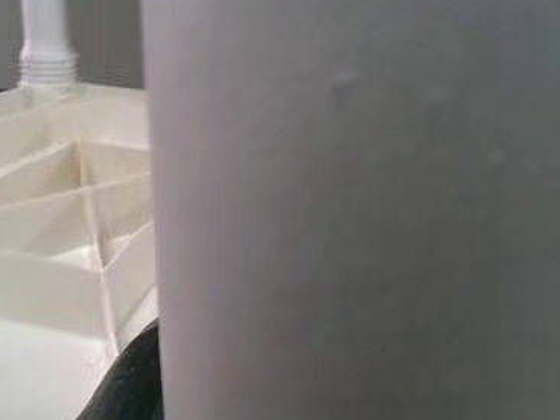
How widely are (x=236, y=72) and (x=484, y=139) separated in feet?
0.061

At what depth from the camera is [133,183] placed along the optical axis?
37.0 cm

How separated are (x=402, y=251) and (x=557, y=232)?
0.038 feet

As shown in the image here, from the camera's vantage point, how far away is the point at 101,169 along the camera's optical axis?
40.5 cm

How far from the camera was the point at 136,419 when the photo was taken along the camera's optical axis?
0.205 ft

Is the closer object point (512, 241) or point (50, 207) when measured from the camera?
point (512, 241)

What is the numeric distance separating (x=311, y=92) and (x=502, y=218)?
0.055 feet

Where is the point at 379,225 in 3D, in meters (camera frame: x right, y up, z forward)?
(0.007, -0.001, 0.046)

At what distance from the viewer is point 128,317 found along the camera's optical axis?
10.04 inches

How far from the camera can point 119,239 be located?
315mm

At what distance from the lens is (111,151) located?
42.4cm

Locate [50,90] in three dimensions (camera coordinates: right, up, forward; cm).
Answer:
(-18.6, 9.6, 50.3)

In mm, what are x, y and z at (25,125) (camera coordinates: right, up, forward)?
(-186, 61, 449)

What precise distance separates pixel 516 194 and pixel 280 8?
21 millimetres

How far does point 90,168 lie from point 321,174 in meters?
0.384

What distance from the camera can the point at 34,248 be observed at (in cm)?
29.4

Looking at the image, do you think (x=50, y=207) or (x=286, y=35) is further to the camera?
(x=50, y=207)

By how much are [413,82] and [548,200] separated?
0.013 metres

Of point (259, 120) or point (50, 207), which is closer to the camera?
point (259, 120)

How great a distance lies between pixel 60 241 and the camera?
305mm

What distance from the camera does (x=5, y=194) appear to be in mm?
344
